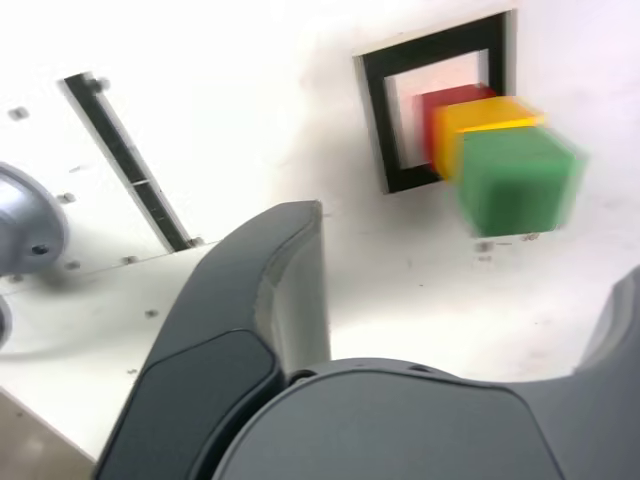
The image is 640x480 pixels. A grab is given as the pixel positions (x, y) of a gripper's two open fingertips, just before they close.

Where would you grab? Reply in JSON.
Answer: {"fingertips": [[419, 166], [580, 156]]}

